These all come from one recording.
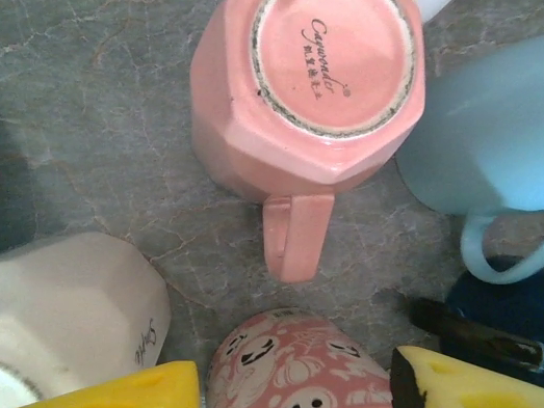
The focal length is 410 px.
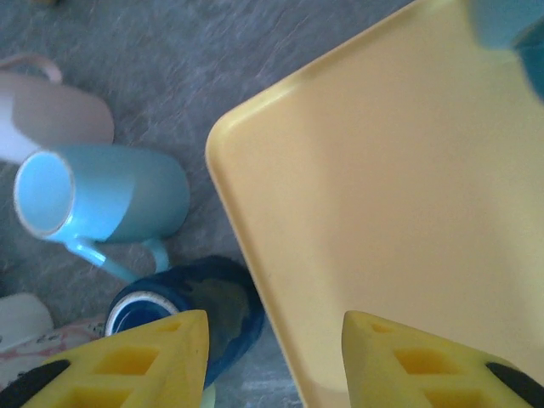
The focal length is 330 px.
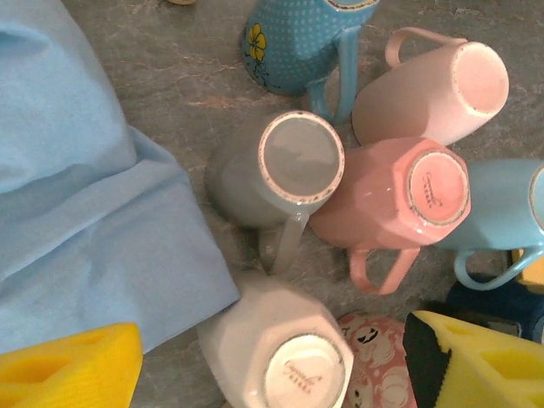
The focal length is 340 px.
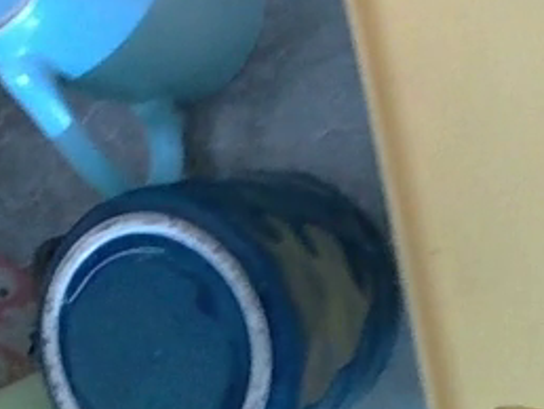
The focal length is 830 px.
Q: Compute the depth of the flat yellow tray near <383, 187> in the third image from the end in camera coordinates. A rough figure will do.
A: Maybe 238 millimeters.
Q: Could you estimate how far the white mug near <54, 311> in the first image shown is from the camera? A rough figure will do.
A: Close to 112 millimeters.
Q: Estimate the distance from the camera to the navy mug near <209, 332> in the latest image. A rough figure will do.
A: It's 213 millimeters away.
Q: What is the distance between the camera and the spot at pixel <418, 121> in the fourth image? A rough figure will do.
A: I'd say 271 millimeters.
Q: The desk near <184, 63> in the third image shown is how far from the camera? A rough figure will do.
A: The camera is 275 millimeters from the desk near <184, 63> in the third image shown.
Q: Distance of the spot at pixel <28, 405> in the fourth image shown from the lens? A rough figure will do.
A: Depth: 260 millimeters.
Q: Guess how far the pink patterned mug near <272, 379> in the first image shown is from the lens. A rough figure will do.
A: The pink patterned mug near <272, 379> in the first image shown sits about 144 millimeters away.
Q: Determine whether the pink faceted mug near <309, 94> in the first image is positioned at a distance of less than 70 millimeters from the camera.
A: No
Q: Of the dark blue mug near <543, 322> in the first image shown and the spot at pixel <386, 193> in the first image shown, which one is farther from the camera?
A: The spot at pixel <386, 193> in the first image shown, I'd say.
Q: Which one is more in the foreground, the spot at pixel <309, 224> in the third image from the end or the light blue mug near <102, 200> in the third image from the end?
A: the light blue mug near <102, 200> in the third image from the end
